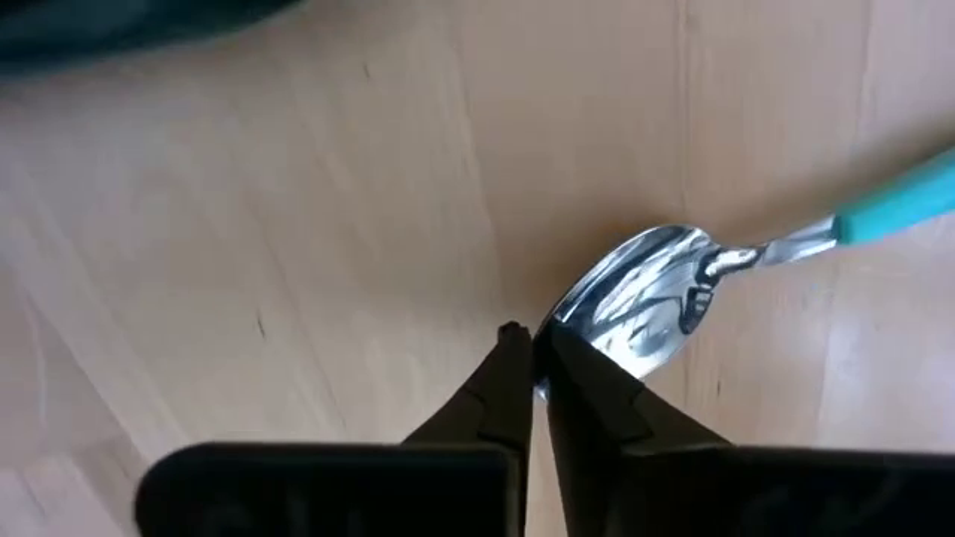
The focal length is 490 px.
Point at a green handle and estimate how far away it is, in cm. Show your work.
Location: (916, 199)
Edge pixels: (890, 184), (910, 224)
Size in pixels = √((910 − 890)² + (224 − 184)²) = 45 px
Real size ≈ 1.1 cm
Distance = focal length × real size ÷ size in pixels = 490 × 1.1 ÷ 45 = 12.0 cm
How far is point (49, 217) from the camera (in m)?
0.091
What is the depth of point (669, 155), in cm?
11.0
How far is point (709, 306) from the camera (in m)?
0.125
